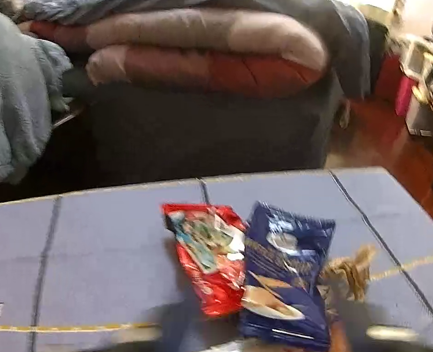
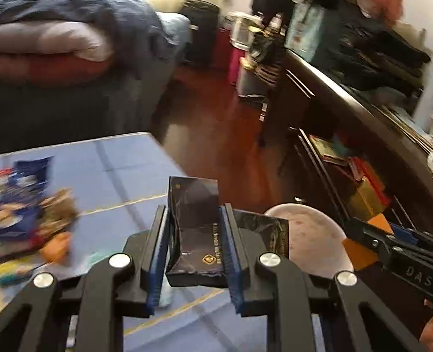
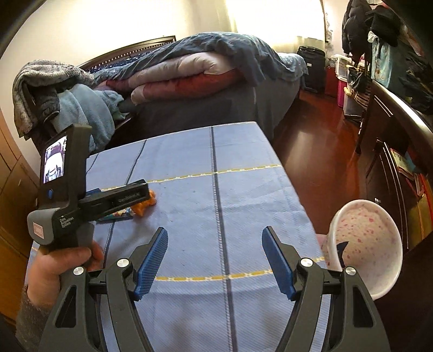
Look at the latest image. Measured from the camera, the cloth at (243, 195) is 0.223 metres away.
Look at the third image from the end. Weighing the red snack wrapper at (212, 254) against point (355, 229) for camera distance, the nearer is the red snack wrapper at (212, 254).
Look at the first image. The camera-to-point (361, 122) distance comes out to 1.804 metres.
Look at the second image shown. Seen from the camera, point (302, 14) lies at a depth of 1.027 metres.
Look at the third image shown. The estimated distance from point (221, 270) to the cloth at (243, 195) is 0.105 metres.
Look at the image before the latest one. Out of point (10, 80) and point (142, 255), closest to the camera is point (142, 255).
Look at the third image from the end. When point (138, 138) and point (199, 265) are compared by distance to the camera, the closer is point (199, 265).
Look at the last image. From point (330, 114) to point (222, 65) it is 1.715 metres.
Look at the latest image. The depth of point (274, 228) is 0.183 metres.
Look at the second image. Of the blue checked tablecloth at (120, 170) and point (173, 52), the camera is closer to the blue checked tablecloth at (120, 170).
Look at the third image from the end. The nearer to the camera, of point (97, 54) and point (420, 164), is point (97, 54).
